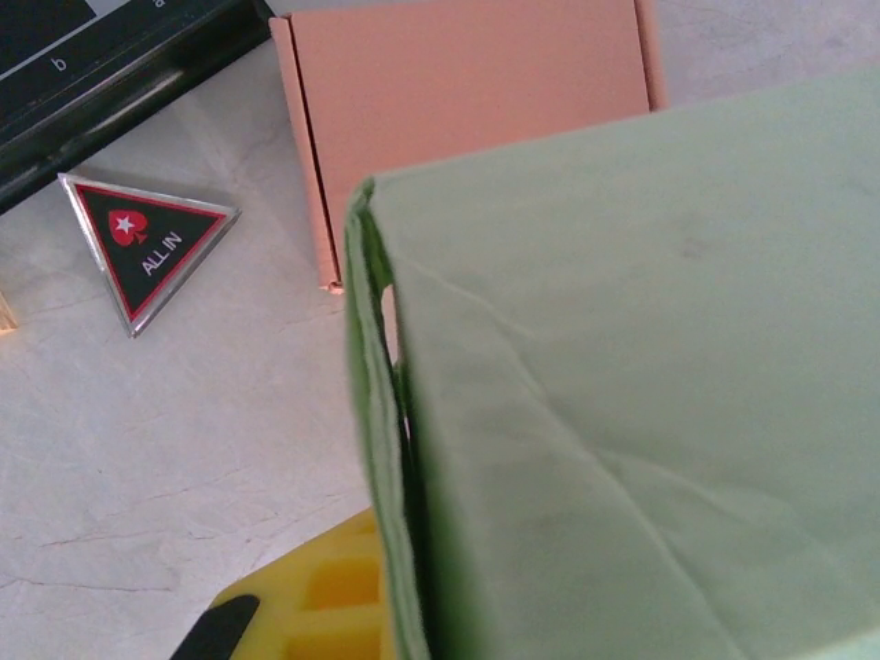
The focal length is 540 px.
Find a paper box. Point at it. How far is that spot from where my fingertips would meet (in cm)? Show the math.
Where the fingertips would meet: at (436, 536), depth ≈ 9.3 cm
Paper box: at (395, 85), depth ≈ 20.3 cm
Ahead = object depth − fingertip depth = 20.3 − 9.3 = 11.0 cm
Right of the fingertips ≈ -1.5 cm
Down from the fingertips ≈ -12.8 cm
Distance = √(ahead² + right² + down²) = √(11.0² + (-1.5)² + (-12.8)²) = 16.9 cm
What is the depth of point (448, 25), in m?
0.206
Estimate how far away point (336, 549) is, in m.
0.074
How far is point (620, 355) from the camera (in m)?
0.073
